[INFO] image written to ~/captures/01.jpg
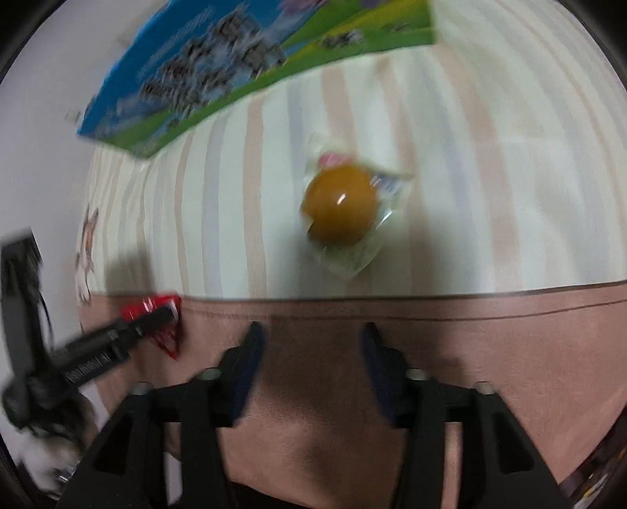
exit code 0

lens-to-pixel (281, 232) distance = 143 millimetres
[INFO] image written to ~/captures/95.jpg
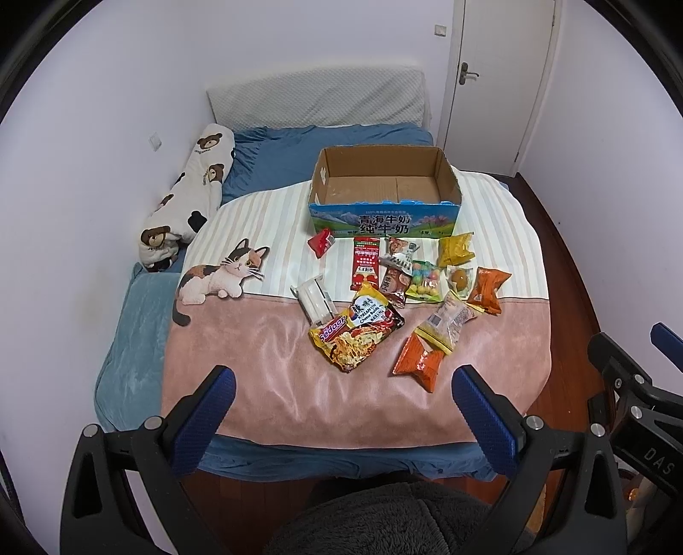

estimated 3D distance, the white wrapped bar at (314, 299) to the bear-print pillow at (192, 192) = 1066 millimetres
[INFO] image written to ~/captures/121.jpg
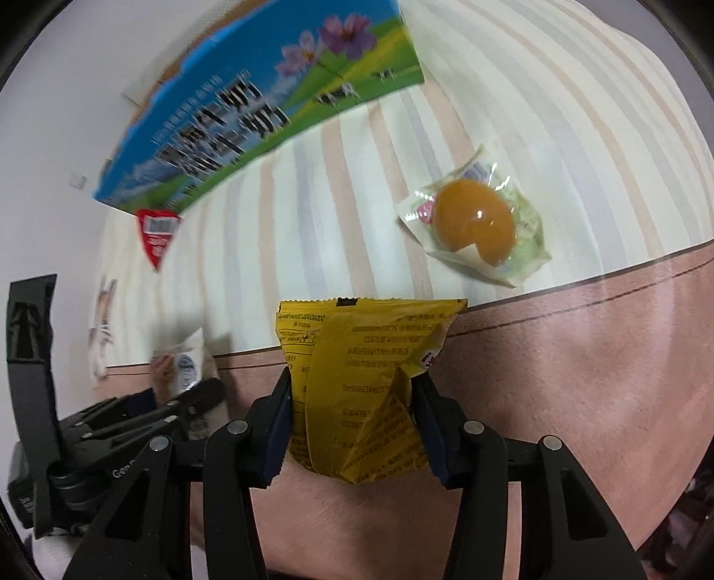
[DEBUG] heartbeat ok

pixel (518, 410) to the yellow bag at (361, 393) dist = 92 millimetres
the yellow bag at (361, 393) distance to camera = 89 millimetres
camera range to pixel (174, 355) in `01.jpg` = 182 millimetres
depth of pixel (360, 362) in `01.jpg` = 124 millimetres
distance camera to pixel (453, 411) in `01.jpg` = 60 millimetres
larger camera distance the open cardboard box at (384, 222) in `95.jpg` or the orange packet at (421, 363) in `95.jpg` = the open cardboard box
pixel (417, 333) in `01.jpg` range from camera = 111 millimetres
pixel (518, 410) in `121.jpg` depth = 116 millimetres
